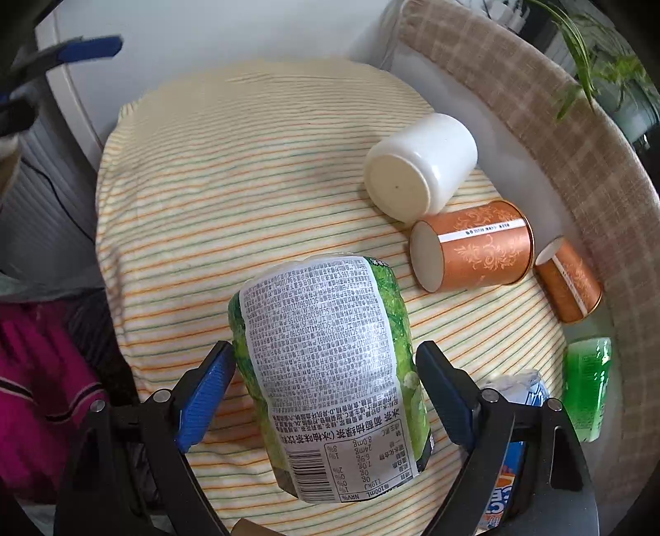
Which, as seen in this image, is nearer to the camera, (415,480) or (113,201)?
(415,480)

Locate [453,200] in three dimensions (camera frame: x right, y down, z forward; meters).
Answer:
(0.134, -0.077, 0.232)

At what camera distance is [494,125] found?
255 mm

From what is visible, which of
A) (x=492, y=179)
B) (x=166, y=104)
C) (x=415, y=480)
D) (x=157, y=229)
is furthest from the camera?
(x=492, y=179)

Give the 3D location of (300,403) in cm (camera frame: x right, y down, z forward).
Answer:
(-0.9, 4.4, 7.8)

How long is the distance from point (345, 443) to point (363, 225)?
6.31 inches

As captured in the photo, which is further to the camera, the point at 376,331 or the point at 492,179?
the point at 492,179

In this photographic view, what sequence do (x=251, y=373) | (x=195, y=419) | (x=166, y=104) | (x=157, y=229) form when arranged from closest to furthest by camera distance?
(x=195, y=419), (x=251, y=373), (x=157, y=229), (x=166, y=104)

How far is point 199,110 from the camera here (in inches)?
8.94

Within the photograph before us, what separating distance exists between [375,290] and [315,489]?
8.1 centimetres

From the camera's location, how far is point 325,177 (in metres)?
0.21

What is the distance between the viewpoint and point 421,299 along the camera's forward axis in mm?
183

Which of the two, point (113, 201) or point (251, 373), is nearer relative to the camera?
point (251, 373)

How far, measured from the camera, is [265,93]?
0.25 metres

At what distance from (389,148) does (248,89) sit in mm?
228

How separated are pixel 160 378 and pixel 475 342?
0.781 ft

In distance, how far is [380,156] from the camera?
163mm

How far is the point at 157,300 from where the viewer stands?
15.0cm

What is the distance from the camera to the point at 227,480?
11.5 cm

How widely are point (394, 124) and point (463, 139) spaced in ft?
0.41

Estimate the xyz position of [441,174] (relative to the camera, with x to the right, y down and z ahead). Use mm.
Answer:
(81, -69, 152)

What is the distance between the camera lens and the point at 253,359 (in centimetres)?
8.7

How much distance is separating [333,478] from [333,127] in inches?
11.44
